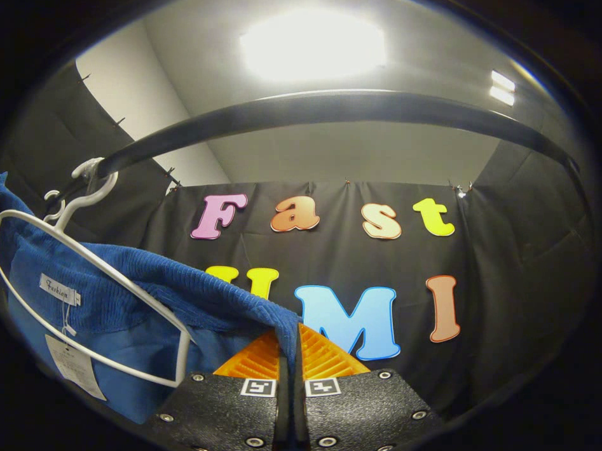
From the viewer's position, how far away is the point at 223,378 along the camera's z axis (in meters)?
0.058

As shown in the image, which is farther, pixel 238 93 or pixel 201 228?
pixel 238 93

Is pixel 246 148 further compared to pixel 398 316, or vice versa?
pixel 246 148

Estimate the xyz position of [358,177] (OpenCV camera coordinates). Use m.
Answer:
(0.747, -0.707, 2.516)

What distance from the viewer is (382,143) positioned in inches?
77.96

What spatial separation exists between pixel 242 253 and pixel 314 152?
6.128 feet

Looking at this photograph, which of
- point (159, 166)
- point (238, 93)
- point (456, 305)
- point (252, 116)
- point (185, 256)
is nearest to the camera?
point (252, 116)

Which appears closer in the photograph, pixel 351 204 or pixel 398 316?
pixel 398 316

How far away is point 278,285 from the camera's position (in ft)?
2.297

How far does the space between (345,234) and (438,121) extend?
2.610 ft

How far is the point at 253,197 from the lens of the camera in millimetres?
1050

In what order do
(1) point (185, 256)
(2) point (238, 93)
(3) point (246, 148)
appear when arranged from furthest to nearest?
(3) point (246, 148)
(2) point (238, 93)
(1) point (185, 256)

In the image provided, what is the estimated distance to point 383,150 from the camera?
2.058m

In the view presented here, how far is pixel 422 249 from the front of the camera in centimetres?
75.7

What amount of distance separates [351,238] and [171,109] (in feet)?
7.256

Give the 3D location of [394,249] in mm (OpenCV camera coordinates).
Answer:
(385, 111, 771)

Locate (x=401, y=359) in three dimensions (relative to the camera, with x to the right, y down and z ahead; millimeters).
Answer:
(335, 487, 462)

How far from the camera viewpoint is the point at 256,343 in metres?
0.102

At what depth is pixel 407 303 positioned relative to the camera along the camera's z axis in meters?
0.600

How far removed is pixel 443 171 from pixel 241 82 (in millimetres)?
2549

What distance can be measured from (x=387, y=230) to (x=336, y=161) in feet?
5.704

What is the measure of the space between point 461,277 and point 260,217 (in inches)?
38.25

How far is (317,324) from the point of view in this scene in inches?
22.91
